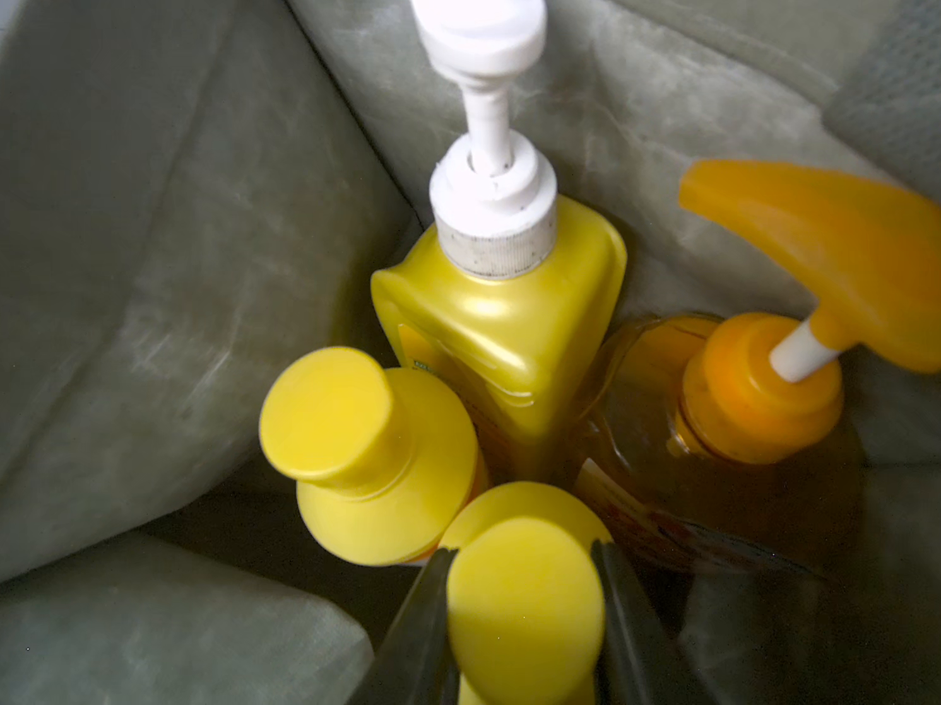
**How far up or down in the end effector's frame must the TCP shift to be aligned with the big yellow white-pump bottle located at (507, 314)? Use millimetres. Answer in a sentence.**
The up/down move of the end effector in its own frame that lines it up with the big yellow white-pump bottle located at (507, 314) is 36 mm up.

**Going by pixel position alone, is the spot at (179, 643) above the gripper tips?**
No.

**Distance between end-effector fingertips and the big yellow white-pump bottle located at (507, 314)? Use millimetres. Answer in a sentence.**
The fingertips are 60 mm from the big yellow white-pump bottle located at (507, 314).

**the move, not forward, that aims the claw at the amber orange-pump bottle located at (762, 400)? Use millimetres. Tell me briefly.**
Just 58 mm right and 26 mm up.

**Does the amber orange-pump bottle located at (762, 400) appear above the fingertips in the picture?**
Yes.

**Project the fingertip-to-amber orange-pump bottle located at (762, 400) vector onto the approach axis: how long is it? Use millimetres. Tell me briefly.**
23 mm.

